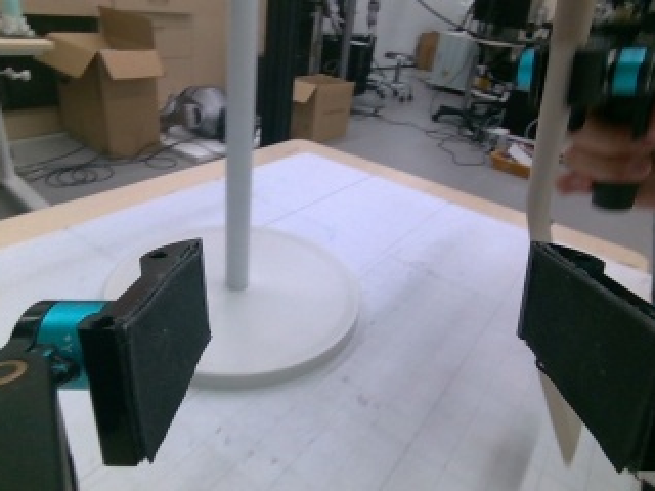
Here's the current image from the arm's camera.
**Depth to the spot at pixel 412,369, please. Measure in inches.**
Looks like 12.9 inches.

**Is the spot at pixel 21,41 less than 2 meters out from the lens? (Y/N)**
Y

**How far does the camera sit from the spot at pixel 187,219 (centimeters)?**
The depth is 48.1 centimeters.

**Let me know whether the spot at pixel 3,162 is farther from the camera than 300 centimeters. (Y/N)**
N

